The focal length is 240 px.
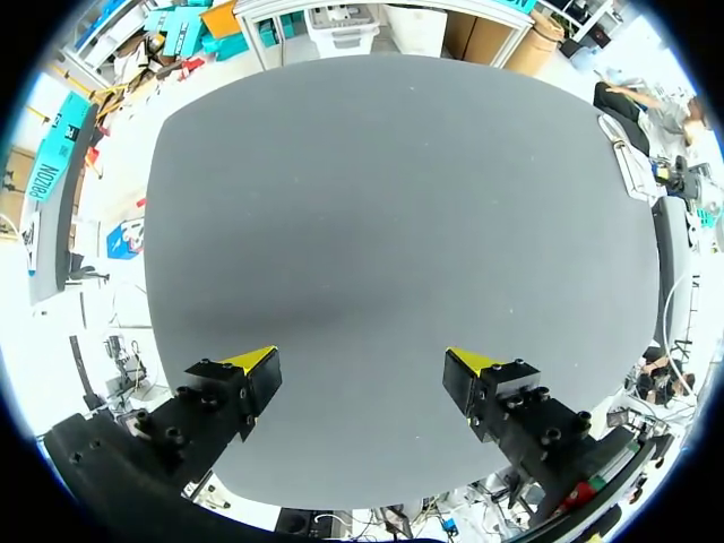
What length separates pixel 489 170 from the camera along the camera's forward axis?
0.255 m

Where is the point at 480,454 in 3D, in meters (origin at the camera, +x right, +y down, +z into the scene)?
(0.178, 0.277, 0.245)

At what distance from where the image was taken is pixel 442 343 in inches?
9.77

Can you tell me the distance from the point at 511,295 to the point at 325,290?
22.2 centimetres

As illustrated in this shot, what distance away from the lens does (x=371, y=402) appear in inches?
9.65

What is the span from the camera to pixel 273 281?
0.247 metres

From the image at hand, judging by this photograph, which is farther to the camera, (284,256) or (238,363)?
(284,256)

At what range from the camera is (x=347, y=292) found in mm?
248

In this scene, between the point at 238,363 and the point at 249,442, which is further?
the point at 249,442

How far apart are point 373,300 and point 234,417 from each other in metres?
0.195

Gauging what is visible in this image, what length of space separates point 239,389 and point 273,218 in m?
0.210

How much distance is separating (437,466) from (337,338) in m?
0.249

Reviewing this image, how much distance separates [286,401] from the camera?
0.243 m

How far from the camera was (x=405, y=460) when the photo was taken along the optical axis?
9.58 inches

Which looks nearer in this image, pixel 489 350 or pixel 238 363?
pixel 238 363

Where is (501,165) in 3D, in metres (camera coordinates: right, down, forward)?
(0.185, -0.137, 0.256)

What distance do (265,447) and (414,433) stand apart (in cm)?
20.1

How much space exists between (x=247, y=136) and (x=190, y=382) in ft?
0.979

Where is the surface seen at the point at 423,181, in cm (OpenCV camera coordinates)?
(7.0, -9.9, 25.3)

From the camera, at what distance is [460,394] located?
8.7 centimetres

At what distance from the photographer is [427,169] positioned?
0.832 ft
